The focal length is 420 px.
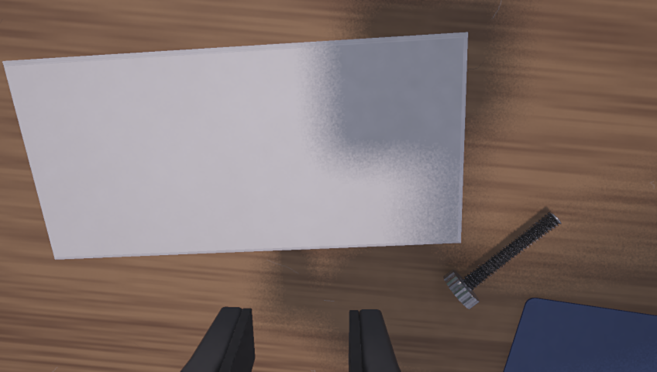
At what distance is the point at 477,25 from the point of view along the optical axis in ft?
0.440

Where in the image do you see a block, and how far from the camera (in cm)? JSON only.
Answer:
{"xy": [248, 146], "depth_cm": 9.8}

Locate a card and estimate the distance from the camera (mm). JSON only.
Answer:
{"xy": [582, 339], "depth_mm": 165}

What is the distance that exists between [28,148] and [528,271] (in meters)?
0.164

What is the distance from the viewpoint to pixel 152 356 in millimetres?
173

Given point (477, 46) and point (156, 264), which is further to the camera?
point (156, 264)

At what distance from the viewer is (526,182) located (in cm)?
14.8

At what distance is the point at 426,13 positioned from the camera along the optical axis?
5.26 inches

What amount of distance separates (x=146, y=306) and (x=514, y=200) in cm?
14.7

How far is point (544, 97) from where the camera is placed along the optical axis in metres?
0.140

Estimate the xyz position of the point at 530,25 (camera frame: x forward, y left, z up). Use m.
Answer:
(0.134, -0.065, 0.051)

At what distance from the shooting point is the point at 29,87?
0.313 ft

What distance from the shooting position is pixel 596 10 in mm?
132

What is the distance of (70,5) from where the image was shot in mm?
136

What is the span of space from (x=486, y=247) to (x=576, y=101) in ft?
0.194

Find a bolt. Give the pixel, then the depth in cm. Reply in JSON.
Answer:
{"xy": [479, 275], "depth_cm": 14.9}

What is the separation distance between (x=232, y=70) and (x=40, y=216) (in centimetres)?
11.4

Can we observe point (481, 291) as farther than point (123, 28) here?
Yes

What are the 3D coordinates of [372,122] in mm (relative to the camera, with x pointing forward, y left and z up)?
(96, -10, 15)

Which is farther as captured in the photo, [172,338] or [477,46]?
[172,338]
